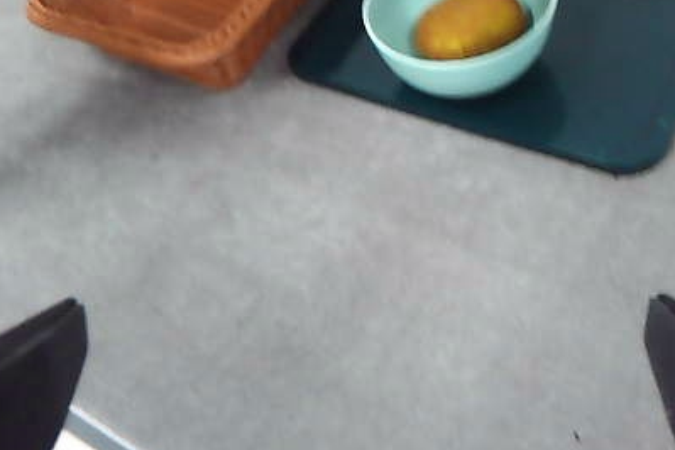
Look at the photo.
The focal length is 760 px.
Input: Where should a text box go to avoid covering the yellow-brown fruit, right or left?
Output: left
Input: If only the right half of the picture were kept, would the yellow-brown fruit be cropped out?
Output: no
